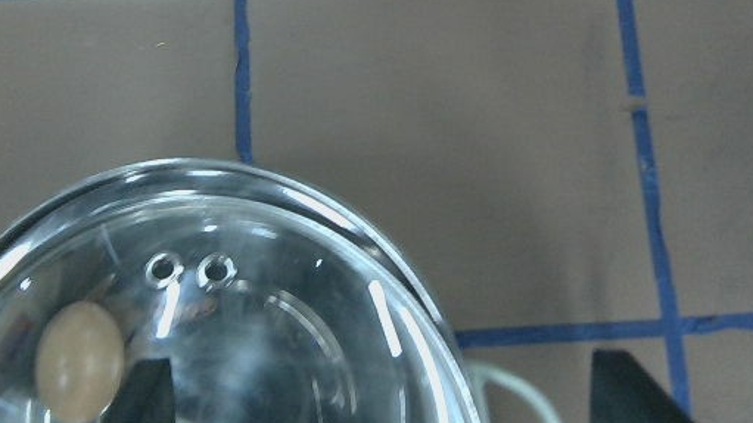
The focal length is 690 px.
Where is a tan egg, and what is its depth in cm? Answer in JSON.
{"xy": [78, 361], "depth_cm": 34.7}
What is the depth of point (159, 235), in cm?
34.5
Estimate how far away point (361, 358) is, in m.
0.345
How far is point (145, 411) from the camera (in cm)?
12.3
